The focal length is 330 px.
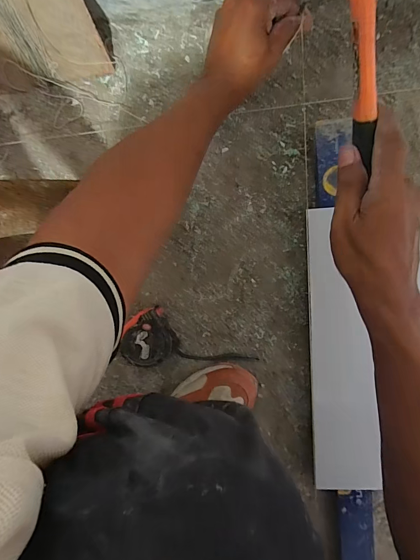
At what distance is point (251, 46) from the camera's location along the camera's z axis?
343mm

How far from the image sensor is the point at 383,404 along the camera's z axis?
278mm

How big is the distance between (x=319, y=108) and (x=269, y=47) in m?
0.11

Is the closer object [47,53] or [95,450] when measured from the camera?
[95,450]

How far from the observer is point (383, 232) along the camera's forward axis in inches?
10.26

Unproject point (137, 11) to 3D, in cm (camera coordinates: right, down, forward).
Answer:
(-9.0, -33.6, 41.3)

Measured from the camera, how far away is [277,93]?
0.43m

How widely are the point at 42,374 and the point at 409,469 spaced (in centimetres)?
27.4

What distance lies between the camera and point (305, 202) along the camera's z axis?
44.3 centimetres

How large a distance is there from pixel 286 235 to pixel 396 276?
206 mm

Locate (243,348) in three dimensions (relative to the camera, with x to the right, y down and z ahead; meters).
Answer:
(0.050, 0.101, 0.484)

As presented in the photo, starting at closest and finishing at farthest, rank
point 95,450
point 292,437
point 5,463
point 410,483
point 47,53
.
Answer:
1. point 5,463
2. point 95,450
3. point 410,483
4. point 47,53
5. point 292,437

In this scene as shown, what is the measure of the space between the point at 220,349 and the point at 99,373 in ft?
1.03

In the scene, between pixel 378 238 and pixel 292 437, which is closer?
pixel 378 238

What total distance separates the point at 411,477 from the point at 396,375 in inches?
3.02

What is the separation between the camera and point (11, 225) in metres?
0.32

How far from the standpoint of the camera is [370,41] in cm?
24.3

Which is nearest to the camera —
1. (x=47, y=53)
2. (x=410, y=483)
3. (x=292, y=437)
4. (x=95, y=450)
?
(x=95, y=450)

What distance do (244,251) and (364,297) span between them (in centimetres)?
20.8

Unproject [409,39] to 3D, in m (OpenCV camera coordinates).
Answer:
(0.250, -0.301, 0.407)

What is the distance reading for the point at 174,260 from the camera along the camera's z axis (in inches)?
18.78

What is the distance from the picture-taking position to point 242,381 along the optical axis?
44.7 centimetres

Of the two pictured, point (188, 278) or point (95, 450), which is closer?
point (95, 450)
